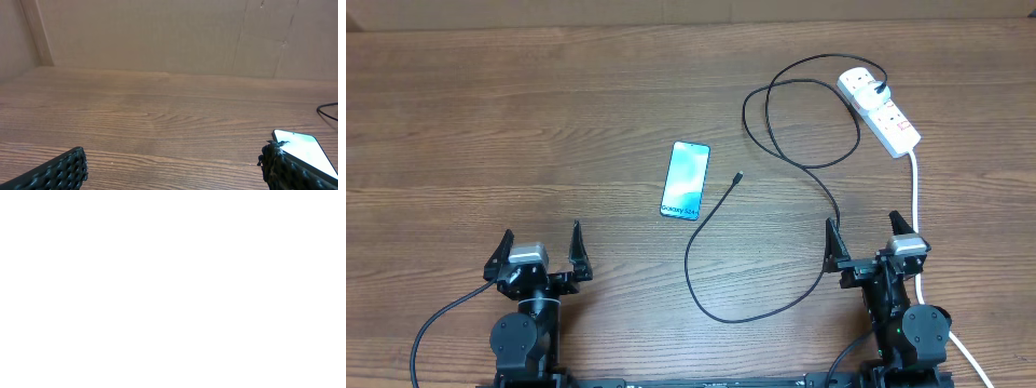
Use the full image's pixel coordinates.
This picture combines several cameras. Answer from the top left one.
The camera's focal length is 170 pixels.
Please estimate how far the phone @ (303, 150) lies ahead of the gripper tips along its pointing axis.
16.0 centimetres in the pointing direction.
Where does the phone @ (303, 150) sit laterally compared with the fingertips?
24.2 centimetres right, more or less.
